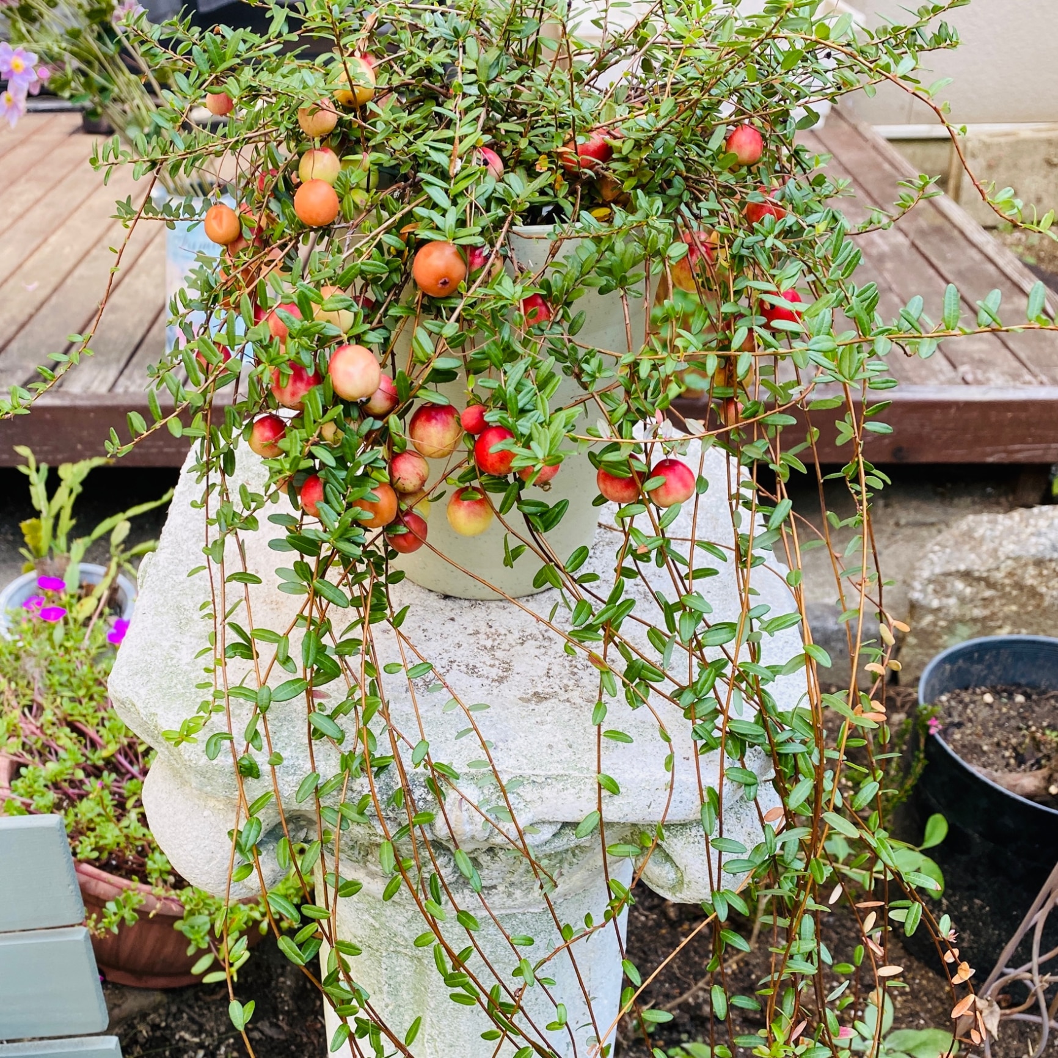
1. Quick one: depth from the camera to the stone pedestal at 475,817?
About 59.5 centimetres.
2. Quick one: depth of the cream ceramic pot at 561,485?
About 63.9 centimetres.
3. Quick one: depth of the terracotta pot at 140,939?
About 84.7 centimetres.
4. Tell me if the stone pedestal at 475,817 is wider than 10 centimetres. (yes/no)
Yes
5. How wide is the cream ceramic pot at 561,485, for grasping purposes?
Around 9.7 centimetres, I'd say.
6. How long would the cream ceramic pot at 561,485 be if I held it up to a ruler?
Around 14.9 centimetres, longest side.
